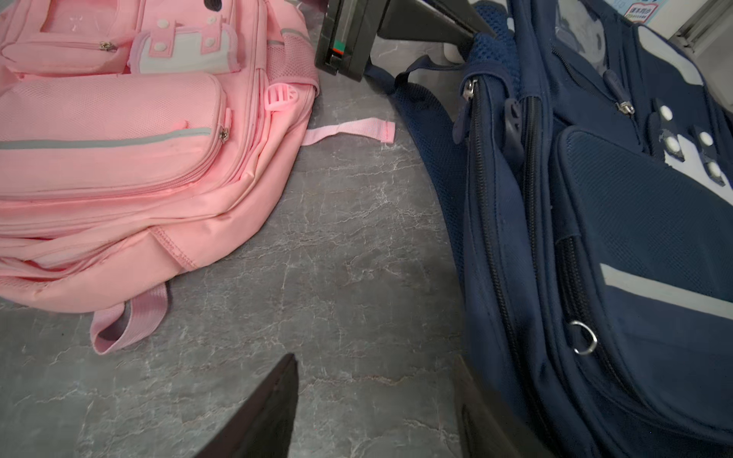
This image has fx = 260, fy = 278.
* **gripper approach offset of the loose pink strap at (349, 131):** 27.9 cm.
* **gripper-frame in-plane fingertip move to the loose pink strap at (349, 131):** 2.8 cm to the left / 4.1 cm up.
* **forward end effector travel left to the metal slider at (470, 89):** 12.2 cm.
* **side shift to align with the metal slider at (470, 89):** 6.4 cm to the right.
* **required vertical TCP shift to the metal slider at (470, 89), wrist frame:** 8.7 cm up.
